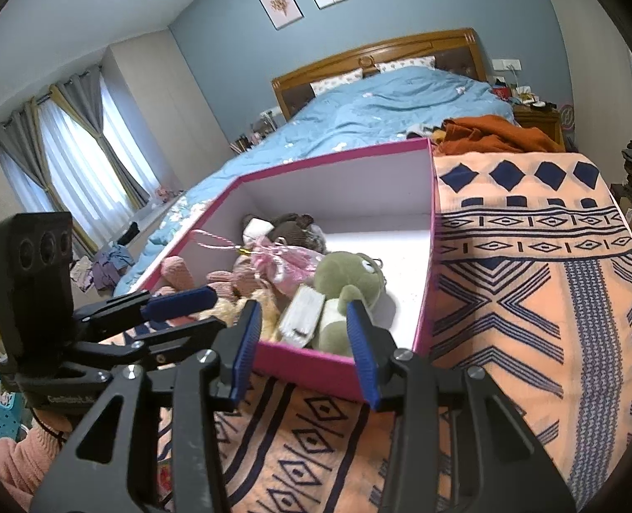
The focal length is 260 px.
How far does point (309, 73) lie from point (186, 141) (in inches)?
57.26

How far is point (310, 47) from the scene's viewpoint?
160.2cm

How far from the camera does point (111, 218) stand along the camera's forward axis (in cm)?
192.4

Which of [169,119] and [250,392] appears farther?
[169,119]

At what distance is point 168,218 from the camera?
1129 millimetres

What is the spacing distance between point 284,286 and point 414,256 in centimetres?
14.4

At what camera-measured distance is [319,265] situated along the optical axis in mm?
237

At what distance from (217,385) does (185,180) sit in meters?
2.710

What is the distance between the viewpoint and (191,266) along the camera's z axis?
30.9 centimetres

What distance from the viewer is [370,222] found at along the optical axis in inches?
13.32

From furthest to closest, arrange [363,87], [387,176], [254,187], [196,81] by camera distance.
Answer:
1. [196,81]
2. [363,87]
3. [254,187]
4. [387,176]

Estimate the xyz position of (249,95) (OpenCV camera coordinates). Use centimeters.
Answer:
(-65.5, -162.6, 214.5)

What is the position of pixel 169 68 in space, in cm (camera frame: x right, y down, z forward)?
(-156.6, -202.8, 185.2)

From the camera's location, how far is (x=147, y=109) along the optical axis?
5.860 feet

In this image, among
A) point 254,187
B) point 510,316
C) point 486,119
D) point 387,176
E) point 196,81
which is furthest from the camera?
point 196,81

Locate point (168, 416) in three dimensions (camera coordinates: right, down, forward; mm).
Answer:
(-173, 198, 225)

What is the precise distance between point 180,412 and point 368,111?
4.577ft

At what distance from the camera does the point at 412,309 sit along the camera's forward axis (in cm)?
22.6

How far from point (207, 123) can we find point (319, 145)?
7.119 ft

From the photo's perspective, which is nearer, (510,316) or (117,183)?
(510,316)

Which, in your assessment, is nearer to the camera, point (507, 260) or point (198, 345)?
point (198, 345)

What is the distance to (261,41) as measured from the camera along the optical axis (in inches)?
65.27

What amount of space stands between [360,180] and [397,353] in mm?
261
